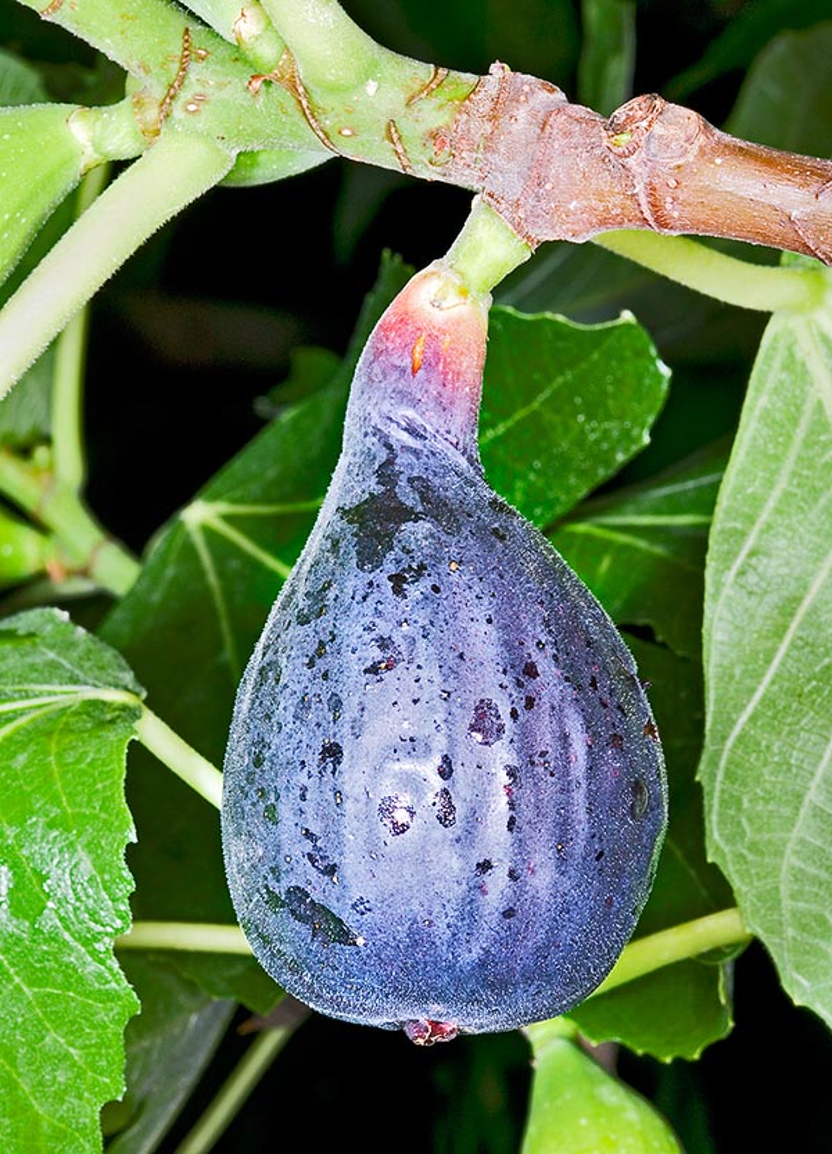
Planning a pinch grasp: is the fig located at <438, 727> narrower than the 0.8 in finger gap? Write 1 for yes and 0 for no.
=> 0
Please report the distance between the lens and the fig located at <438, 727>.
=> 0.219 m or so.
